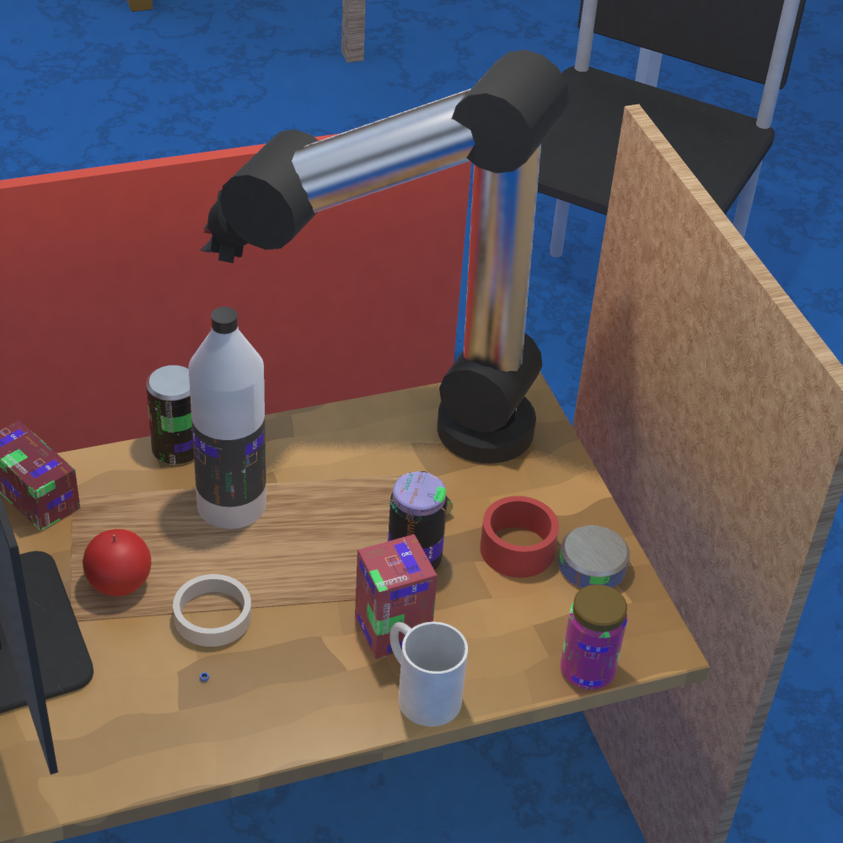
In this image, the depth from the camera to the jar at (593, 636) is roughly 5.8ft.
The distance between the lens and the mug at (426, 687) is 5.8ft.
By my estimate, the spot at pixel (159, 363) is 8.1ft from the camera.
